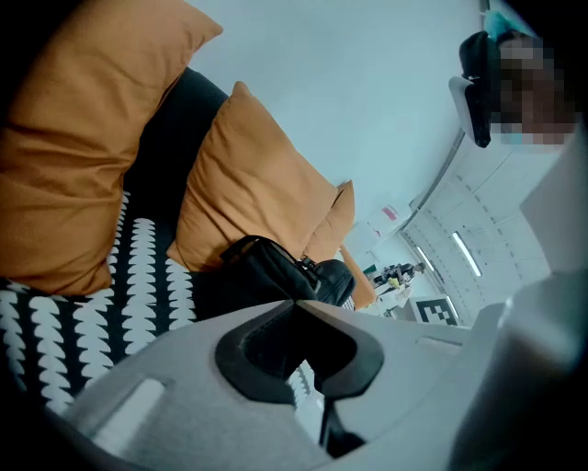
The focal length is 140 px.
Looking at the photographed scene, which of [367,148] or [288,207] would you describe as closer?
[288,207]

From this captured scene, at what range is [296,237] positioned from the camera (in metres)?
0.44

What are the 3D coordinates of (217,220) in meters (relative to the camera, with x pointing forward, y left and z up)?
(0.248, 0.147, 0.028)

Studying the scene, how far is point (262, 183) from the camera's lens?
262 mm

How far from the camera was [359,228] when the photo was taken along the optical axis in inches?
55.90

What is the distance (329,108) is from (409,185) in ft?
5.63

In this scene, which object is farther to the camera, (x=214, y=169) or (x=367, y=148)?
(x=367, y=148)

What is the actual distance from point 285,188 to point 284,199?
27 mm

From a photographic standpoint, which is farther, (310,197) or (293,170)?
(310,197)

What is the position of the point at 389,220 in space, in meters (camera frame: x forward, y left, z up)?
(1.283, -1.000, 0.150)

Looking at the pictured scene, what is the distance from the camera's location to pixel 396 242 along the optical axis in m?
4.79

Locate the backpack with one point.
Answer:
(267, 271)

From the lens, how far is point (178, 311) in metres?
0.16

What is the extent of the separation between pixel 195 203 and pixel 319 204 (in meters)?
0.34

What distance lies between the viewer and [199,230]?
23.5cm

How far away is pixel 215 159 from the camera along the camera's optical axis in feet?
0.67

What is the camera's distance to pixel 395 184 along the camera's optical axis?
3.841 feet

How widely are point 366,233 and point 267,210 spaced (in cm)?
135.8
